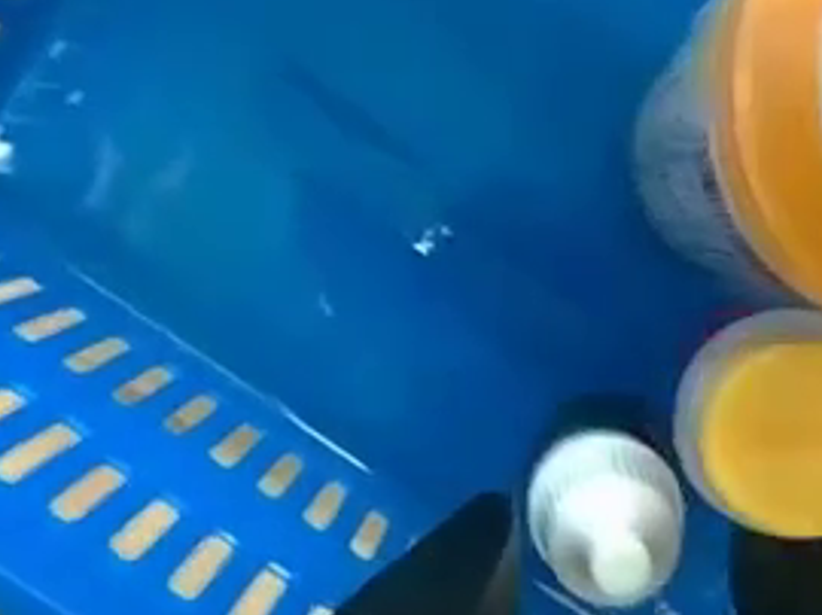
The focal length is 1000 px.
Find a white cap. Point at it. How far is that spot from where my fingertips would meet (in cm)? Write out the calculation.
Where the fingertips would meet: pixel (646, 542), depth ≈ 10.9 cm
White cap: pixel (607, 503), depth ≈ 10.0 cm
Forward = object depth - fingertip depth = 10.0 - 10.9 = -0.9 cm
Right of the fingertips ≈ -0.5 cm
Down from the fingertips ≈ -0.5 cm
Distance = sqrt(forward^2 + right^2 + down^2) = sqrt((-0.9)^2 + (-0.5)^2 + (-0.5)^2) = 1.1 cm
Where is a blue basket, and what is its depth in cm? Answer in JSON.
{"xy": [120, 150], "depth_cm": 13.7}
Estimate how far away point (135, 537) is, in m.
0.10
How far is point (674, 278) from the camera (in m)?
0.14
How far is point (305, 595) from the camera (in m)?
0.11
